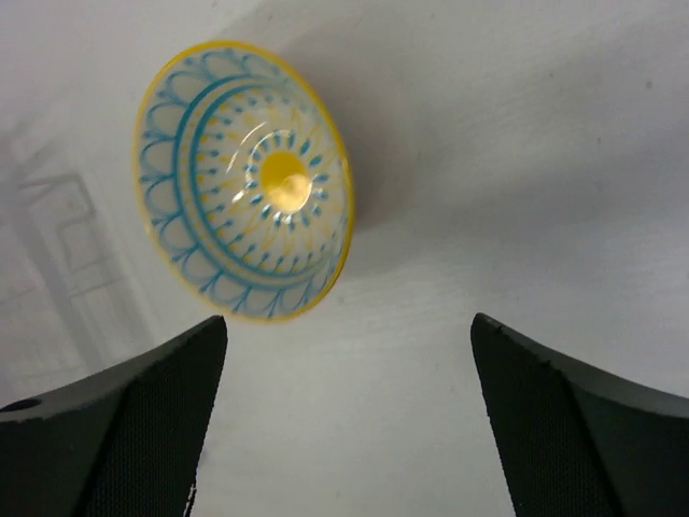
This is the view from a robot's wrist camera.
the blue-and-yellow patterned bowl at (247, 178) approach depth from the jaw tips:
102 mm
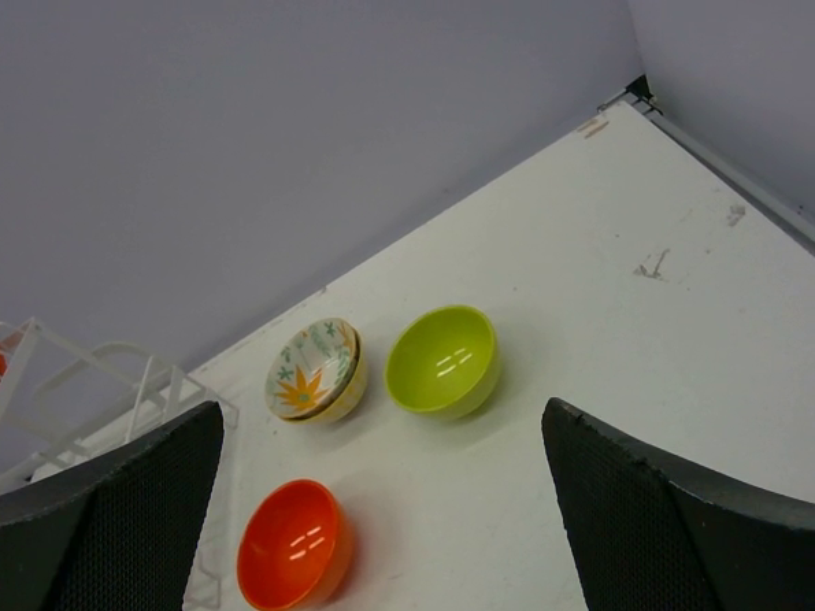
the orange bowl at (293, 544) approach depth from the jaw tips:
85 mm
